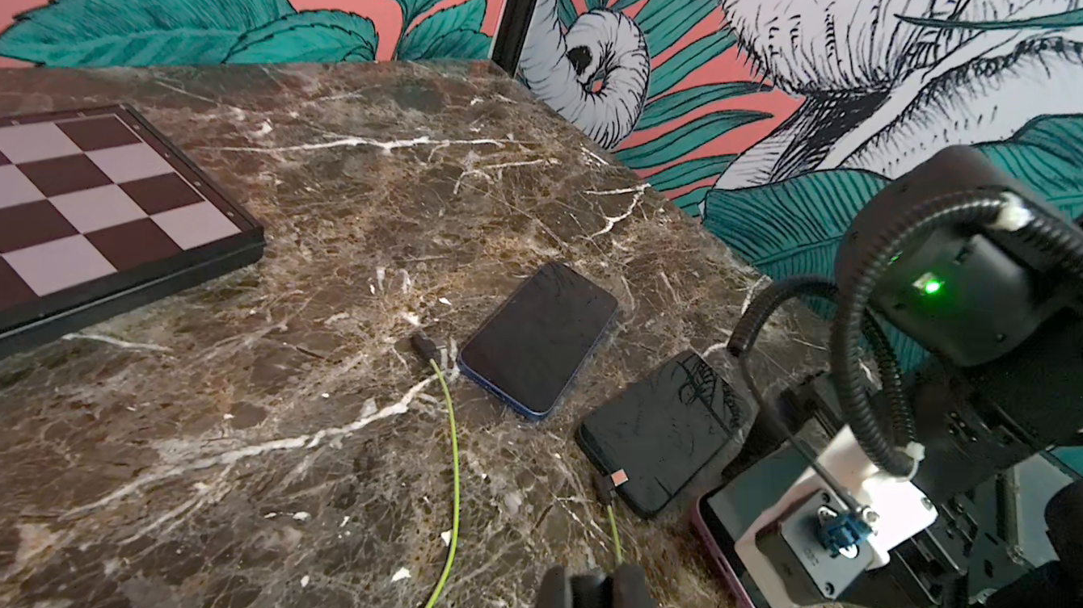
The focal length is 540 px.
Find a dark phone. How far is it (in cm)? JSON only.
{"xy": [528, 350], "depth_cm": 38.5}
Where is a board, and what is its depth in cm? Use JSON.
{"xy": [10, 228], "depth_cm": 27.1}
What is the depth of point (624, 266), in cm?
52.6
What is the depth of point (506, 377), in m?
0.36
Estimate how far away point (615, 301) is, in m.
0.46
